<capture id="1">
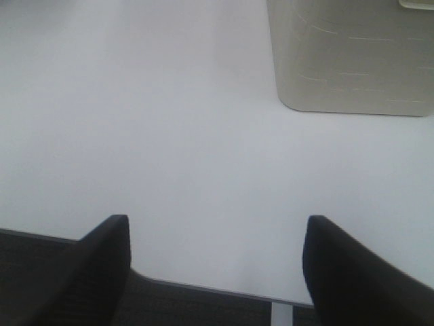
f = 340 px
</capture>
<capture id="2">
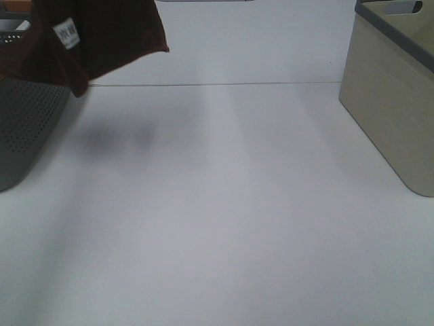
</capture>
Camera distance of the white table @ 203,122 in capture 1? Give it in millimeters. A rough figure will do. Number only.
423

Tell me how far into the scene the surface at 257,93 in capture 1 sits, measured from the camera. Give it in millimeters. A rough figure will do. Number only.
454

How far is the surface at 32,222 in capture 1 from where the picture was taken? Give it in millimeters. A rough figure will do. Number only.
339

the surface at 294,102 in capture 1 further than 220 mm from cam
Yes.

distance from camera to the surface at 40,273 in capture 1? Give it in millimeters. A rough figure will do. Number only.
79

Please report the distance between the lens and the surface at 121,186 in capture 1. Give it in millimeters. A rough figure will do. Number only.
366

